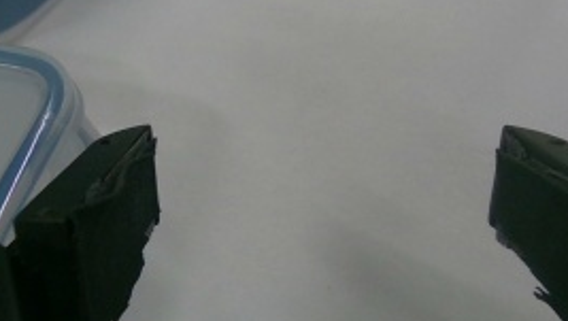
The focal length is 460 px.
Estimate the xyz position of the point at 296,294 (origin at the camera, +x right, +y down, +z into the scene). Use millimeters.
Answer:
(4, 41, 145)

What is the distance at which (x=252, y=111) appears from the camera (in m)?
0.177

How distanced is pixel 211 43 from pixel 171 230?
82 millimetres

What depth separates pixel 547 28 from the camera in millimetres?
182

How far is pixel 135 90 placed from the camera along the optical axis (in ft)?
0.610

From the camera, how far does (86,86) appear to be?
0.190m

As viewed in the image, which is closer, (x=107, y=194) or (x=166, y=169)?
(x=107, y=194)

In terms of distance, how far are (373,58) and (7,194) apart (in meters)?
0.134

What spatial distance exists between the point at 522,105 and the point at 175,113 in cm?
13.0

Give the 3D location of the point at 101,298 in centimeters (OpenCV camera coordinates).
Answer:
(-2.8, 2.1, 7.2)

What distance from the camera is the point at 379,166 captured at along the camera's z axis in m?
0.162

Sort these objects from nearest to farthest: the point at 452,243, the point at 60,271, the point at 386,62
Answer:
the point at 60,271, the point at 452,243, the point at 386,62

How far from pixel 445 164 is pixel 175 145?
9.7 cm

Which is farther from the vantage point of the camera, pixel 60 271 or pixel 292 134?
pixel 292 134

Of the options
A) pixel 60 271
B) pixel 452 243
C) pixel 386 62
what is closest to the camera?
pixel 60 271

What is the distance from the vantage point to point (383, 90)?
0.576ft

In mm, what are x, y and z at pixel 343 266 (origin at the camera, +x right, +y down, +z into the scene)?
(19, 33, 148)

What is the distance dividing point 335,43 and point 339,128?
0.133 ft

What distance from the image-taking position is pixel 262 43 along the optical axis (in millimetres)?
191

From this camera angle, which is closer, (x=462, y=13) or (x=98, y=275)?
(x=98, y=275)

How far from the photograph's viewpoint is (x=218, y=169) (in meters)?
0.167

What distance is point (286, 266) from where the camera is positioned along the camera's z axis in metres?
0.149

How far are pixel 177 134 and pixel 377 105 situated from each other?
76mm
